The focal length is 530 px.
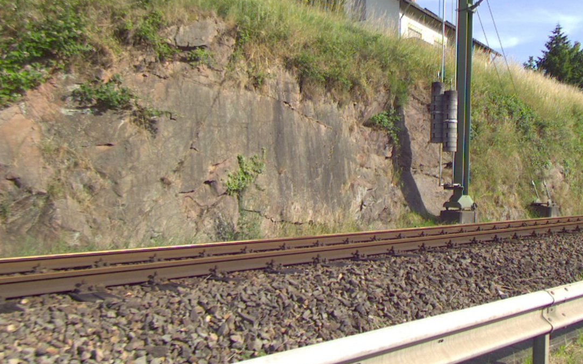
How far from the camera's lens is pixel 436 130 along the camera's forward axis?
1404 centimetres

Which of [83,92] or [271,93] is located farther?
[271,93]

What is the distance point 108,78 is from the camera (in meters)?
9.15

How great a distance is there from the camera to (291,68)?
12031 millimetres

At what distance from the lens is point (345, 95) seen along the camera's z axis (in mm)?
13072

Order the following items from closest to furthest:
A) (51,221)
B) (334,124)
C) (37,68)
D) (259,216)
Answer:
(51,221) < (37,68) < (259,216) < (334,124)

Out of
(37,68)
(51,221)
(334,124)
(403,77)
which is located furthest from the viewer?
(403,77)

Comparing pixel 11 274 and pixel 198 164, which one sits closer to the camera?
pixel 11 274

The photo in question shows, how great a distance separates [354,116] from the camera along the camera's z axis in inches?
523

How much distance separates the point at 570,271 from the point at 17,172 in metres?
7.84

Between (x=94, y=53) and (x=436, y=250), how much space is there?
20.8 ft

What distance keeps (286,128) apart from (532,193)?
1076 cm

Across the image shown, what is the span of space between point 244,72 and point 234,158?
1830mm

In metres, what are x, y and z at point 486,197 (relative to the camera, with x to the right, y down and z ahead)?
(6.05, 0.47, 16.17)

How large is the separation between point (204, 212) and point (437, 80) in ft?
24.6

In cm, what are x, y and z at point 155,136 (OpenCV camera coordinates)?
(-235, -76, 939)

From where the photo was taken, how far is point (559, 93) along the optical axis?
2227cm

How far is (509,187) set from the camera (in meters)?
16.7

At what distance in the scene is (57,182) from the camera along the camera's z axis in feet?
27.0

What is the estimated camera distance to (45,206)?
8.11 metres

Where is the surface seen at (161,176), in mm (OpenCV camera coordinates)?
(-2232, -96, 9386)

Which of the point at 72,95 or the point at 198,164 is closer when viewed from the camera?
the point at 72,95

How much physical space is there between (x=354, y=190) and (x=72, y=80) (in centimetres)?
672
